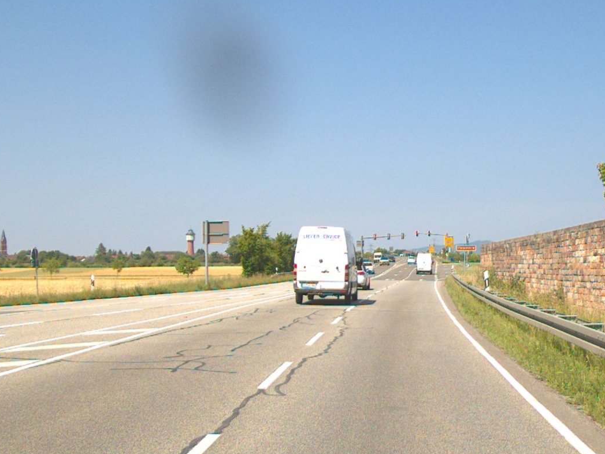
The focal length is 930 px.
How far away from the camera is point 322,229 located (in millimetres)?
31735

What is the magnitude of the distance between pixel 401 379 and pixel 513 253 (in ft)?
77.4

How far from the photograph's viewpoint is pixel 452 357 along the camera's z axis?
15109 millimetres

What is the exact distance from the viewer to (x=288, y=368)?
13.5 meters

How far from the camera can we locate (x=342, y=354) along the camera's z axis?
15.5 meters

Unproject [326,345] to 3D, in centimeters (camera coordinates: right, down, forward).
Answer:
(45, 208, 1722)

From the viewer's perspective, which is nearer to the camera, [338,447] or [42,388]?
[338,447]

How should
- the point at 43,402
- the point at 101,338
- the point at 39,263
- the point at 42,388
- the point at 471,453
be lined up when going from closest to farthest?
the point at 471,453 < the point at 43,402 < the point at 42,388 < the point at 101,338 < the point at 39,263

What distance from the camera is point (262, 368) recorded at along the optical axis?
13421mm

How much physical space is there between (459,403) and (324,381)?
241 centimetres

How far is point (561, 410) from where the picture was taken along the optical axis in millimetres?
9677

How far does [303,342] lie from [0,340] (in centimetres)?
559

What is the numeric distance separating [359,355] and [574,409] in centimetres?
584

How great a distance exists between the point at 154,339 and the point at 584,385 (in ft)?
31.7

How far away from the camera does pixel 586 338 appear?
39.6 ft

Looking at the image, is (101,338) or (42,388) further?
(101,338)

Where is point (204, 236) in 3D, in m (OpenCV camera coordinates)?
(-8.11, 0.82, 79.07)

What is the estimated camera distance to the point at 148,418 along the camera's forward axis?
30.3 ft

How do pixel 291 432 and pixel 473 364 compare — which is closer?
pixel 291 432

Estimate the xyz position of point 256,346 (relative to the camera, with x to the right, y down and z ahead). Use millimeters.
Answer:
(-831, 2058, 17060)

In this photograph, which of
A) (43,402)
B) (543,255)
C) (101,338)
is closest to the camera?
(43,402)

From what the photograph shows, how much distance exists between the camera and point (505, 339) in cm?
1821

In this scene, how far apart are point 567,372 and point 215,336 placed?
8.76m
